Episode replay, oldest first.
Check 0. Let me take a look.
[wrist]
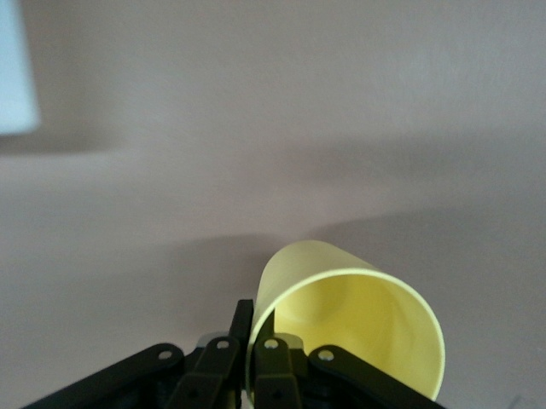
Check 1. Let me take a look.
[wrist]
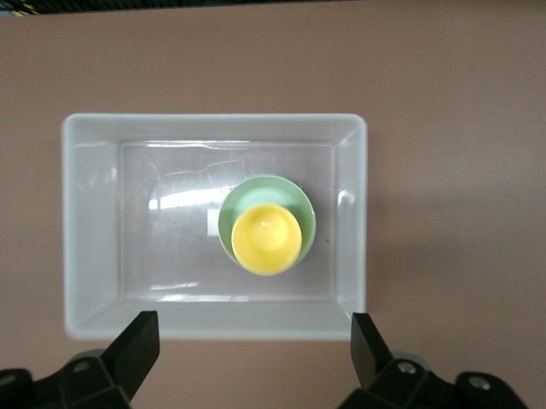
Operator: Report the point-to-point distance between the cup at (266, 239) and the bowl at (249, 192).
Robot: Just about 77 mm.
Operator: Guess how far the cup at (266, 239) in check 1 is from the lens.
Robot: Maybe 367 mm.
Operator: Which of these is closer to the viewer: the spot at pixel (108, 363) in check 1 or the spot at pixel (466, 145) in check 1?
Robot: The spot at pixel (108, 363) in check 1 is closer.
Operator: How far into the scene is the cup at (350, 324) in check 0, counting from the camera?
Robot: Maybe 205 mm.
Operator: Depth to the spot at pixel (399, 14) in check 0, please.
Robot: It's about 218 mm away.
